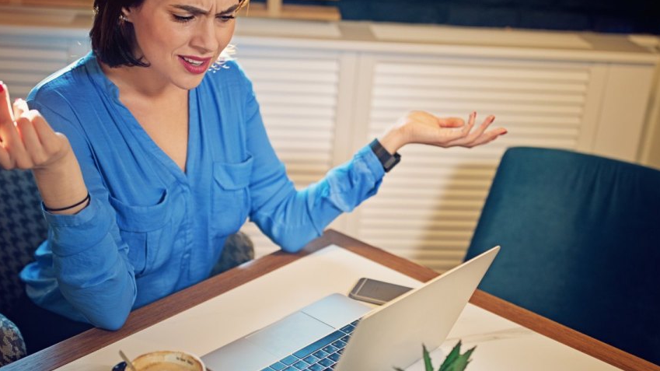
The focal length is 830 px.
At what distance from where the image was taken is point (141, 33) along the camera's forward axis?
143 centimetres

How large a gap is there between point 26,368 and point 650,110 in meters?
1.94

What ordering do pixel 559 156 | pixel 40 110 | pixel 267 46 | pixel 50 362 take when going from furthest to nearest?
pixel 267 46 > pixel 559 156 > pixel 40 110 > pixel 50 362

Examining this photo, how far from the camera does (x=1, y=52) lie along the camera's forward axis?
6.79 ft

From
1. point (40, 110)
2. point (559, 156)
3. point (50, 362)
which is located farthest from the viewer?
point (559, 156)

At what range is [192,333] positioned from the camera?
4.29ft

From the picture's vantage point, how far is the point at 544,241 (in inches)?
73.1

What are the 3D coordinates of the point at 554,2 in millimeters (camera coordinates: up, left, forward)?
(551, -677, 2516)

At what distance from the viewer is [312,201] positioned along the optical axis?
5.45 feet

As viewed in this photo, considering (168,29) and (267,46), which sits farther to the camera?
(267,46)

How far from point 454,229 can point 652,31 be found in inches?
34.1

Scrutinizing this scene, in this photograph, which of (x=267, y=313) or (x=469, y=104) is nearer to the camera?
(x=267, y=313)

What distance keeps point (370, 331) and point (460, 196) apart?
1438 mm

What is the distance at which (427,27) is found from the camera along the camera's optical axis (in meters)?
2.47

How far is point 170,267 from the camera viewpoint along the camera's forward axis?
1587 millimetres

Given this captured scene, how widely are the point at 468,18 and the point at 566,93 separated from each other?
14.9 inches

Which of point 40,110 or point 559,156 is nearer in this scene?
point 40,110

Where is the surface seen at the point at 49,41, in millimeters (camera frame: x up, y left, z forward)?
(360, 702, 2081)

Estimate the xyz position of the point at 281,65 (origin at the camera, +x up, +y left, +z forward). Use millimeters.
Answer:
(321, 129, 2233)

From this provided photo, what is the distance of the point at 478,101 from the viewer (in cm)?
234

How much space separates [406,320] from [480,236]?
31.0 inches

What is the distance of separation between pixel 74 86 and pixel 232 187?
1.16 feet

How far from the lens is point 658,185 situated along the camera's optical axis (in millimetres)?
1740
